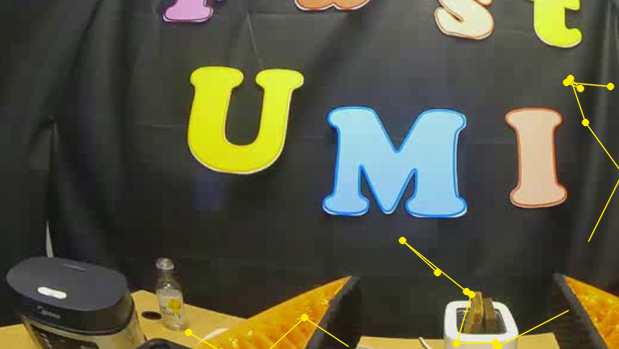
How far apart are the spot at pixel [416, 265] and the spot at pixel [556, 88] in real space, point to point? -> 27.0 inches
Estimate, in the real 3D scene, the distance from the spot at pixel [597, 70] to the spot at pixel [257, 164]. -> 41.0 inches
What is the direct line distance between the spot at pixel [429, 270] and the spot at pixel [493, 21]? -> 32.9 inches
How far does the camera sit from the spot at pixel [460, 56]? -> 37.6 inches
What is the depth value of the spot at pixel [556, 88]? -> 34.6 inches
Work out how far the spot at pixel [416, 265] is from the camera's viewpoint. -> 36.2 inches
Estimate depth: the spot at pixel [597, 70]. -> 33.7 inches
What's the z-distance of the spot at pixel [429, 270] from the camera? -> 35.8 inches
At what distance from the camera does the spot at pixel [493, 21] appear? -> 37.5 inches
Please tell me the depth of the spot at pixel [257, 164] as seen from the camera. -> 40.2 inches
